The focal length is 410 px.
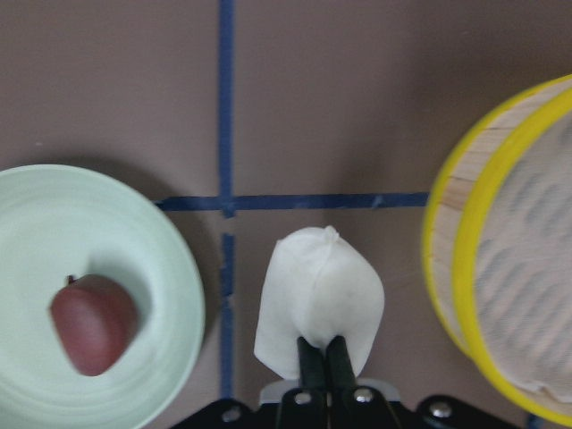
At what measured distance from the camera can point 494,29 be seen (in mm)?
272

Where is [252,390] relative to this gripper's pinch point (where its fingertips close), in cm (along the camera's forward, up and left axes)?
(15.3, -7.4, 4.0)

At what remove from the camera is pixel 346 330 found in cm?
15.1

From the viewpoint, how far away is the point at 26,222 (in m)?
0.285

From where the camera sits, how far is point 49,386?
306 millimetres

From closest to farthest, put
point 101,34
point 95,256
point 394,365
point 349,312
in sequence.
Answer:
1. point 349,312
2. point 101,34
3. point 95,256
4. point 394,365

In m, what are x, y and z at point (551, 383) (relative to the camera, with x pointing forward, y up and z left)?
(0.276, -0.112, -0.176)

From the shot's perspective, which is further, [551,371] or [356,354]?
[551,371]

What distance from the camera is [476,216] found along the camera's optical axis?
228mm

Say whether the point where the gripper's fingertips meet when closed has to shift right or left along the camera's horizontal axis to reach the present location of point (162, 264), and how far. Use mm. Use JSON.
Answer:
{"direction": "left", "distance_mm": 99}

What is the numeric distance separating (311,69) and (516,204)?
158 millimetres

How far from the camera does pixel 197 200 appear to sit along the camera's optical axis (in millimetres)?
289

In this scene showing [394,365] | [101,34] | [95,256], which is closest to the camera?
[101,34]

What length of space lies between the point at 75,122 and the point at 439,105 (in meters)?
0.246

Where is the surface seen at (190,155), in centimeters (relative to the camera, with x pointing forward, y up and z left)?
(28.4, 4.2, 6.7)

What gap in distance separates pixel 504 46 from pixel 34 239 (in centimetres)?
34.5

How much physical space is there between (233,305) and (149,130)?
136 mm

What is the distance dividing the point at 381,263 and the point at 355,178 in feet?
0.211

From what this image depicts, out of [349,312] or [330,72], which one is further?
[330,72]

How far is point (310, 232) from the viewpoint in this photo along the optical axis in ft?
0.536

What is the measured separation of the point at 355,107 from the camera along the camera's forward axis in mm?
280

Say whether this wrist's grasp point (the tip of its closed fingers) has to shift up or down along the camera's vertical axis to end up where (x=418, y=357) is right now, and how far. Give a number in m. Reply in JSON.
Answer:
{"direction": "down", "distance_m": 0.048}

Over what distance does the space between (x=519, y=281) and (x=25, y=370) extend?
1.162ft

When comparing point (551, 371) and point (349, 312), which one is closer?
point (349, 312)

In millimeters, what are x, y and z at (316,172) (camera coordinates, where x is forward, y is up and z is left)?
(287, 31, -20)

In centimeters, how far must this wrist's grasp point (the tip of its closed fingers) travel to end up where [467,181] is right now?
14.9

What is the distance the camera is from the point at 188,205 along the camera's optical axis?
29.0cm
